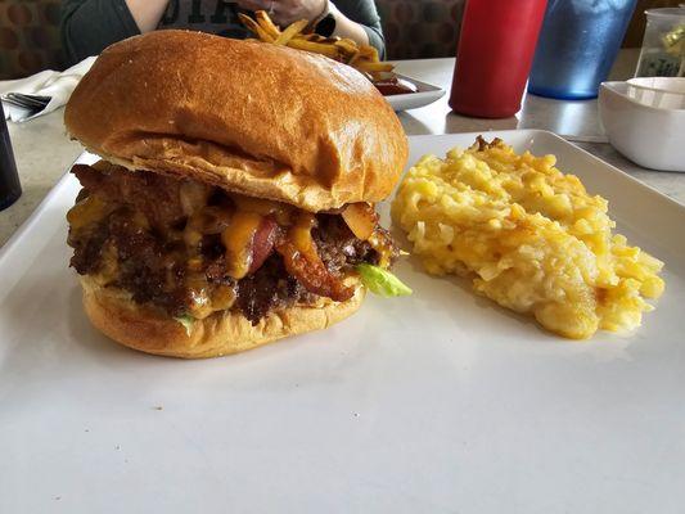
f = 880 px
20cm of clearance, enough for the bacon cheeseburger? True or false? True.
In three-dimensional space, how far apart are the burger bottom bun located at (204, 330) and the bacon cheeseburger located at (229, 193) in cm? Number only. 4.9
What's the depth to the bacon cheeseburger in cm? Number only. 31.0
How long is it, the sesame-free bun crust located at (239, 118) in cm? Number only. 11.1
